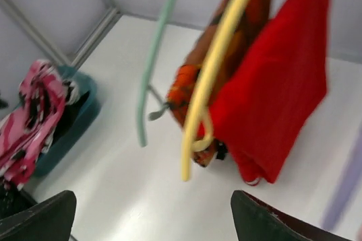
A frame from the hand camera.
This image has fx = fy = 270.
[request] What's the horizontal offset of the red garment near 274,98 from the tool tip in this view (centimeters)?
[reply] Roughly 15.1 cm right.
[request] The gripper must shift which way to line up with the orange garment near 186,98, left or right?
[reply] Hmm, right.
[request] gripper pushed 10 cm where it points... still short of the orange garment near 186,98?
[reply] Yes
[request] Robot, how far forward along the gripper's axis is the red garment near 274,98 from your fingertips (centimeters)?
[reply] The red garment near 274,98: 19.5 cm.
